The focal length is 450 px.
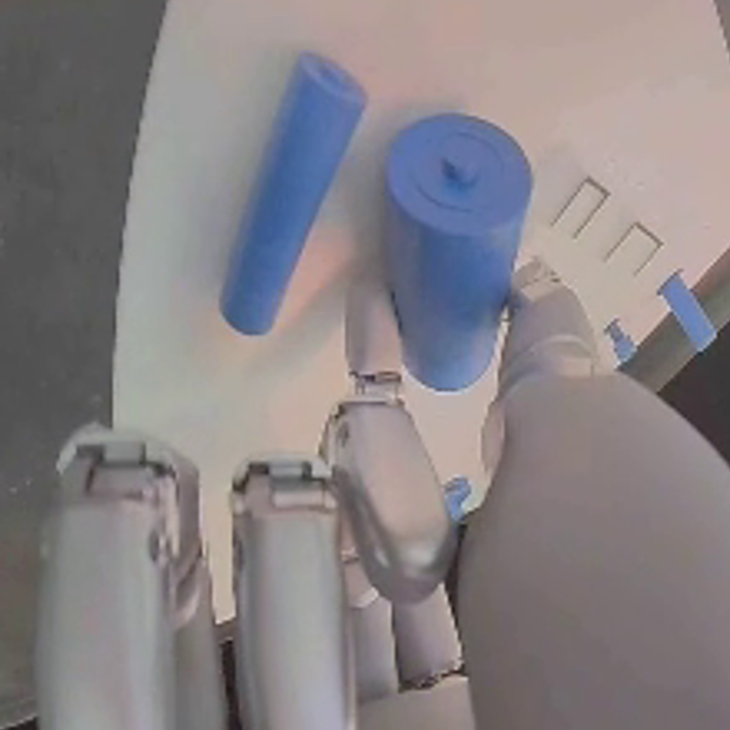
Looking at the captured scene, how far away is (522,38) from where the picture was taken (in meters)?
0.09

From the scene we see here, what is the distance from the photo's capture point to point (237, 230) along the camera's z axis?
100 mm

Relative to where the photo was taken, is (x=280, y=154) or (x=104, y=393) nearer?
(x=280, y=154)

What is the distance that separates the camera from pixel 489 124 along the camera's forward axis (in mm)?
95

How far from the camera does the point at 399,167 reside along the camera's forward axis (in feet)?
0.30

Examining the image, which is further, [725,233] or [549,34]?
[725,233]

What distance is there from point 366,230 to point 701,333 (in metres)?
0.23

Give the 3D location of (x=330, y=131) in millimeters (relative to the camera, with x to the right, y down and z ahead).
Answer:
(-7, -33, 76)

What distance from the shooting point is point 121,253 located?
0.09 meters

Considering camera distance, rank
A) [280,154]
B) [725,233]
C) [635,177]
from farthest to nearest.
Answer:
[725,233] > [635,177] > [280,154]

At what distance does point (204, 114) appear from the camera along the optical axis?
79mm

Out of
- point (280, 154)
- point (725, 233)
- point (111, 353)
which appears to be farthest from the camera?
point (725, 233)

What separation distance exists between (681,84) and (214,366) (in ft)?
0.58

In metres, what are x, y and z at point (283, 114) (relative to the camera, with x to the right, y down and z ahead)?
(-0.016, -0.036, 0.078)

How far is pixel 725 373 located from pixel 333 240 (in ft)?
2.38

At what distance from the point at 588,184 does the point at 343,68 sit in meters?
0.09

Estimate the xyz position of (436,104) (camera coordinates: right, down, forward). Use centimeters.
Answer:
(1.5, -4.9, 9.9)

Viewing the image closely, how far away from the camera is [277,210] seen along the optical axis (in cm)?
8.5

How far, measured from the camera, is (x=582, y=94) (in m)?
0.11

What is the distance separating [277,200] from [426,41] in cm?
4.1

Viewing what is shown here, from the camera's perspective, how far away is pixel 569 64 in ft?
0.34

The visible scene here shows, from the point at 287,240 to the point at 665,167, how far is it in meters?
0.17
